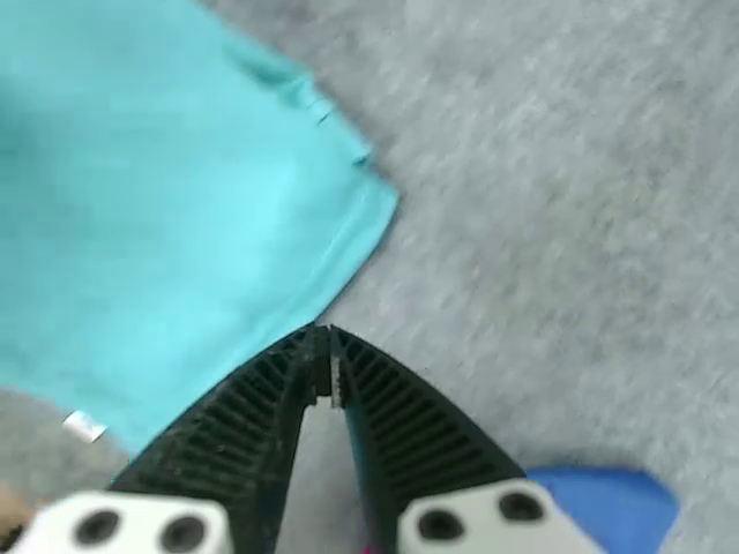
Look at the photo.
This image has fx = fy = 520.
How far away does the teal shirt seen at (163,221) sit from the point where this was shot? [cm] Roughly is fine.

20 cm

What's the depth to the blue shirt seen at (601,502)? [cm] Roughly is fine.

25 cm

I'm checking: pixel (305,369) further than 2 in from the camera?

yes

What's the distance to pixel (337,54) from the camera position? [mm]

194 mm

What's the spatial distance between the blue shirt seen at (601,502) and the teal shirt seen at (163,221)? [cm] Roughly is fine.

23 cm

